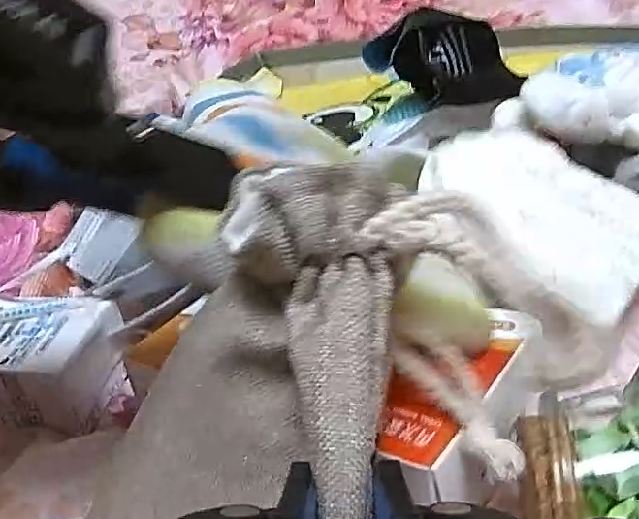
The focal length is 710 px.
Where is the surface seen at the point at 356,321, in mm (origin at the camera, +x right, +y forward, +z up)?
(8, 146, -13)

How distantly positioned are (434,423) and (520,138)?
0.433ft

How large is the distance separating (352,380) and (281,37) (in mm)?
561

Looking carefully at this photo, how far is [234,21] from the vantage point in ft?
2.21

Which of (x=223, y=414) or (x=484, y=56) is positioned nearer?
(x=223, y=414)

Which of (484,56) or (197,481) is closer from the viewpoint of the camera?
(197,481)

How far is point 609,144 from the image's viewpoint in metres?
0.28

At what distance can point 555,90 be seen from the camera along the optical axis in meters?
0.27

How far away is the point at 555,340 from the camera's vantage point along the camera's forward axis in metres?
0.22

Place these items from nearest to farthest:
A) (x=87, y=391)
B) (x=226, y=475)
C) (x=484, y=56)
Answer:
(x=226, y=475) < (x=87, y=391) < (x=484, y=56)

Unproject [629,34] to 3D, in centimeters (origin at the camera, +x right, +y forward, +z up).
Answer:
(21.8, 46.0, 16.3)

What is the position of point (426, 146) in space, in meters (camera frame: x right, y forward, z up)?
(0.050, 0.337, 0.054)

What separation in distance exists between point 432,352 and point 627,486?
0.06 metres

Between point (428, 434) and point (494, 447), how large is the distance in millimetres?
19

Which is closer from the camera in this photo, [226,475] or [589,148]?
[226,475]

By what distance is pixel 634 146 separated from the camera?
27.1 centimetres

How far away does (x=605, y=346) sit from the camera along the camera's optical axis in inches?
8.47

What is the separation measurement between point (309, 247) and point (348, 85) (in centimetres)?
41.1

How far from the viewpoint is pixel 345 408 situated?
0.444 ft

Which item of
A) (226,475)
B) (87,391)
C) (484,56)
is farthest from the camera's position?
(484,56)

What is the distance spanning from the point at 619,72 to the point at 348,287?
20.6cm

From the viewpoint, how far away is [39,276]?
14.09 inches

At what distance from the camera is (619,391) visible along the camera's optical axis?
0.596 ft
